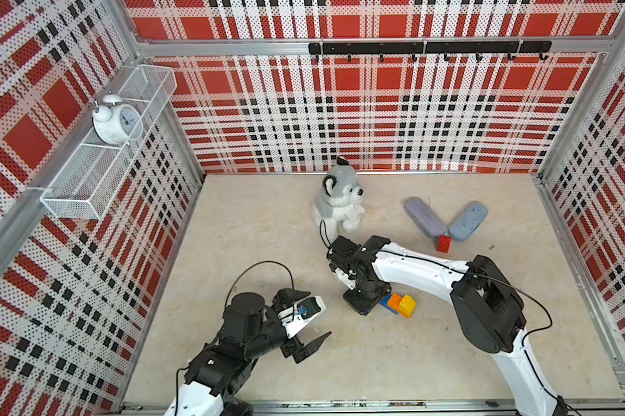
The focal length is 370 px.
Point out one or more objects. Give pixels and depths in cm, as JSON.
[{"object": "blue grey oval case", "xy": [474, 213], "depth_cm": 109.0}, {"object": "white wire mesh shelf", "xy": [82, 188], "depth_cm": 69.4}]
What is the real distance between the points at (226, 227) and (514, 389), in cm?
85.2
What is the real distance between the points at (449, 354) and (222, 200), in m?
0.822
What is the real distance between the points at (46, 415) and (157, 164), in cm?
62.8
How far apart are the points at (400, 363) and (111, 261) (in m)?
0.708
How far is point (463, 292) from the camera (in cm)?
53.6
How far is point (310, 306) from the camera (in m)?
0.660
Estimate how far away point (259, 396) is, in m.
0.799
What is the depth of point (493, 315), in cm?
54.7
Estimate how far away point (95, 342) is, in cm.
78.3
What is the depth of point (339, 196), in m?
0.944
